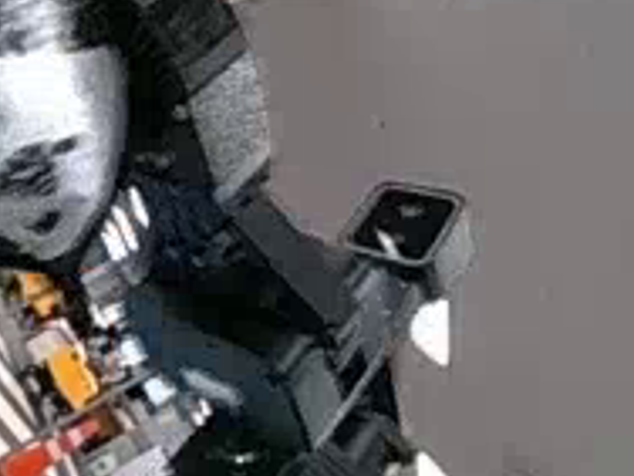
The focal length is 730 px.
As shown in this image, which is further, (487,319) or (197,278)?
(487,319)

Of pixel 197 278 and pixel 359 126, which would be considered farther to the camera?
pixel 359 126

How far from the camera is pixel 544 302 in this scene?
3.12 metres

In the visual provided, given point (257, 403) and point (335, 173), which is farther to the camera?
point (335, 173)

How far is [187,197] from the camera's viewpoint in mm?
230

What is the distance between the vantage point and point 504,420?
397.9 centimetres

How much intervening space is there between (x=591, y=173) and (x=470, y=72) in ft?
1.83

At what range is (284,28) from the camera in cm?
379.7

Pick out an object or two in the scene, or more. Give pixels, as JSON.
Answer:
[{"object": "packet", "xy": [18, 133]}]

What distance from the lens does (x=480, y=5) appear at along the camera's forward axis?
8.302 feet

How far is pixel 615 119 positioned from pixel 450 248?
215.4 centimetres

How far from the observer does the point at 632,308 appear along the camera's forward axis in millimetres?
2714

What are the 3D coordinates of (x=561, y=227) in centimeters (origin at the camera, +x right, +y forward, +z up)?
(84.5, 280.4, 4.2)

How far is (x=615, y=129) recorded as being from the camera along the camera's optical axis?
2335 millimetres

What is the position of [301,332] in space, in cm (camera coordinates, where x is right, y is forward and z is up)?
(-0.6, 24.3, -3.1)

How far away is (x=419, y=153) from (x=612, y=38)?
1.25 m

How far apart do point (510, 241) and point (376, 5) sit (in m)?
1.10

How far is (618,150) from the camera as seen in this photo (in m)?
2.37
